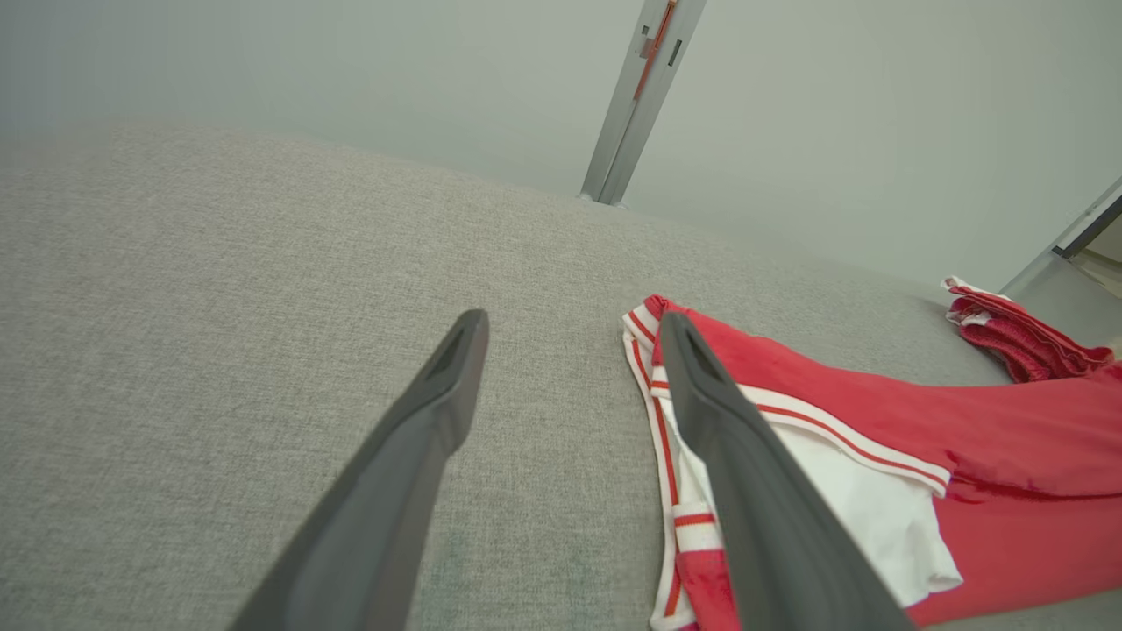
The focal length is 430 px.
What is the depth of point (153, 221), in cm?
23.4
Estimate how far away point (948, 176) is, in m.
0.755
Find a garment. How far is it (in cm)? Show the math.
Location: (1011, 331)
Edge pixels: (1006, 365), (1031, 315)
Apparent size = √((1031 − 1006)² + (365 − 315)²) = 56 px
Physical size ≈ 5.3 cm
Depth = focal length × physical size / apparent size = 430 × 5.3 / 56 = 40.7 cm
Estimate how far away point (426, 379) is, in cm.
8.4
